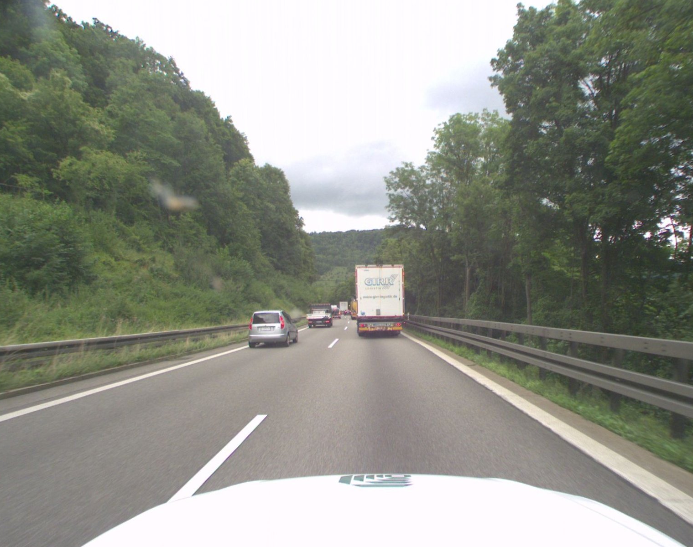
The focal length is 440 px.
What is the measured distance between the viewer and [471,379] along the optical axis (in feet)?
29.4

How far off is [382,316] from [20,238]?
67.1 ft

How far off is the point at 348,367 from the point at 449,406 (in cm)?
499

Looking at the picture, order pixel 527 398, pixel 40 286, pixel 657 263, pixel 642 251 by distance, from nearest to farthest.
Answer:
pixel 527 398 → pixel 657 263 → pixel 642 251 → pixel 40 286

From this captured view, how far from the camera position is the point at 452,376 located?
9.34 metres

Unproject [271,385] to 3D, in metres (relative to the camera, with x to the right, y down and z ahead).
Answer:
(-1.47, 2.22, 8.78)

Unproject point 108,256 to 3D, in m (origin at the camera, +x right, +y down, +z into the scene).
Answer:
(-18.02, -1.15, 34.88)

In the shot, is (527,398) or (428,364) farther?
(428,364)

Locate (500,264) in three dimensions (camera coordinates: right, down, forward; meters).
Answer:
(9.70, -0.52, 27.28)

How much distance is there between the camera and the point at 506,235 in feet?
85.4

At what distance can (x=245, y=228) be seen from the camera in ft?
188

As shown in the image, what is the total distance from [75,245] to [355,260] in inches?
673

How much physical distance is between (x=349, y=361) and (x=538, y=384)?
597 cm

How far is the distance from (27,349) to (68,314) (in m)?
12.5

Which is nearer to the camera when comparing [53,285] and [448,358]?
[448,358]

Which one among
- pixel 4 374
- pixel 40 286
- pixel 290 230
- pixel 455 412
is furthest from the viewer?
pixel 290 230

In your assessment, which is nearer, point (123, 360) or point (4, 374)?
point (4, 374)

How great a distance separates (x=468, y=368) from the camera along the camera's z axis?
10.5 meters

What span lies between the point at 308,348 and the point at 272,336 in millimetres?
1512

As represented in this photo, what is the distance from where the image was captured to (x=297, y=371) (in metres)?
10.8

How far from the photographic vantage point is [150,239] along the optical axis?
4277 cm

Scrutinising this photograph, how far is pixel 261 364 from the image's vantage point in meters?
12.4

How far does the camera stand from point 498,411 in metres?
6.03
